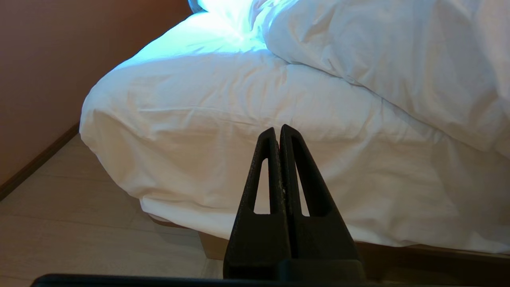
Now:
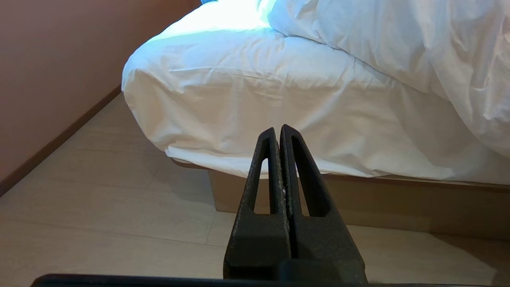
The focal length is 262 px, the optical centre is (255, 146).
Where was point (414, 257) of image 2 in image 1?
out of view
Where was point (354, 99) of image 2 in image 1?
[381, 154]
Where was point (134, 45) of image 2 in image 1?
[123, 56]
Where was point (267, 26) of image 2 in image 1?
[265, 48]
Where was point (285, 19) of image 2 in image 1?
[287, 42]
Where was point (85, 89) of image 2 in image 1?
[65, 107]
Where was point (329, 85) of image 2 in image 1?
[348, 137]
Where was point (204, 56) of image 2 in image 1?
[182, 93]
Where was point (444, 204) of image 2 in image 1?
[484, 265]
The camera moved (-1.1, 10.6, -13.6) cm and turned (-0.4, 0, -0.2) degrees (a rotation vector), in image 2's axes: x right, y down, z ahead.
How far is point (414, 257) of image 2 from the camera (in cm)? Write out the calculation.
Match in image 1: out of view, so can't triangulate
Depth by eye ≈ 76.9 cm
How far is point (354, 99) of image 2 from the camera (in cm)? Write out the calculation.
Match in image 1: (381, 154)
Lens distortion: small
With the camera's turn undone = (381, 154) rotated by (0.4, 0, 0.2) degrees = (381, 153)
Disparity in y = 153 − 99 = 54 px
Pixels from centre = 153 − 146 = 7 px
Depth = (focal length × move down − pixels from centre × move ahead) / disparity = (262 × 10.6 − 7 × (-13.6)) / 54 = (2777.2 − (-95.2)) / 54 = 2872.4 / 54 = 53.2 cm
